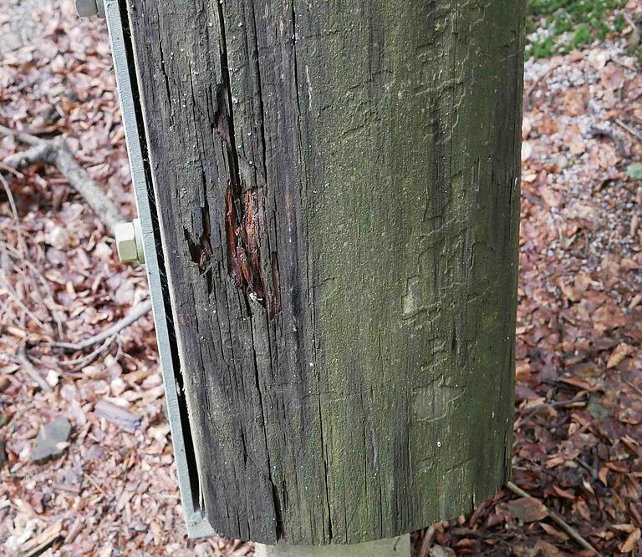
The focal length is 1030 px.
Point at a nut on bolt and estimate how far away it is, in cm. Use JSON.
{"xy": [129, 241], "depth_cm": 62.1}
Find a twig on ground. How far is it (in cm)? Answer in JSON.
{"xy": [109, 330], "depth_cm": 103.3}
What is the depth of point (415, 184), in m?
0.577
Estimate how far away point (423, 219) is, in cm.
58.3
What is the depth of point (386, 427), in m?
0.607
